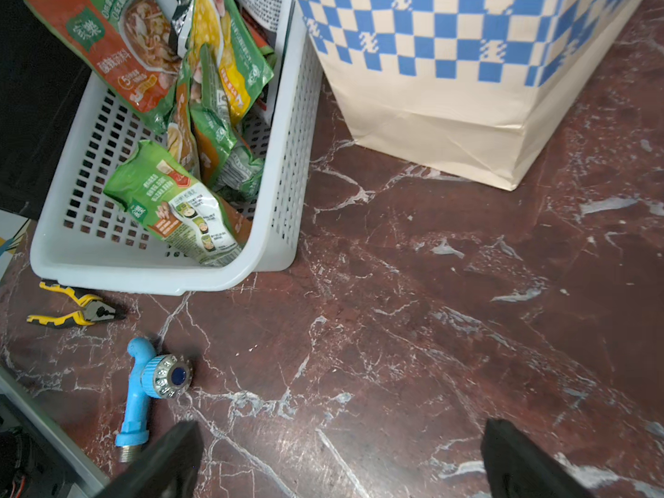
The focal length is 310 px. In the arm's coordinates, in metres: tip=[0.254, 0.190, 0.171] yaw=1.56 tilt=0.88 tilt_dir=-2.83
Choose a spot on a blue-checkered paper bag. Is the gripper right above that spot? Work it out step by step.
Blue-checkered paper bag: at (459, 70)
Where the gripper would land: (415, 403)
Offset right in the picture ≈ 0.052 m
Offset up in the picture ≈ 0.166 m
Picture right, in the arm's axes = (cos(yaw), sin(yaw)) = (cos(1.56), sin(1.56)) = (0.011, 1.000)
Picture up, in the arm's axes = (-sin(yaw), cos(yaw)) = (-1.000, 0.011)
Move = offset right × picture right + offset up × picture up = 0.052 × (0.011, 1.000) + 0.166 × (-1.000, 0.011) = (-0.165, 0.054) m
New position = tip + move = (0.254, 0.190) + (-0.165, 0.054) = (0.089, 0.244) m
Distance to move = √((-0.165)² + 0.054²) = 0.174 m
Lined up (within 0.02 m)? 0.174 ≥ 0.02, so no
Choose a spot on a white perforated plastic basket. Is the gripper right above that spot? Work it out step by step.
White perforated plastic basket: at (94, 248)
Where the gripper would land: (415, 403)
Offset right in the picture ≈ -0.309 m
Offset up in the picture ≈ 0.133 m
Picture right, in the arm's axes = (cos(yaw), sin(yaw)) = (cos(1.56), sin(1.56)) = (0.011, 1.000)
Picture up, in the arm's axes = (-sin(yaw), cos(yaw)) = (-1.000, 0.011)
Move = offset right × picture right + offset up × picture up = -0.309 × (0.011, 1.000) + 0.133 × (-1.000, 0.011) = (-0.136, -0.308) m
New position = tip + move = (0.254, 0.190) + (-0.136, -0.308) = (0.118, -0.118) m
Distance to move = √((-0.136)² + (-0.308)²) = 0.337 m
Lined up (within 0.02 m)? 0.337 ≥ 0.02, so no
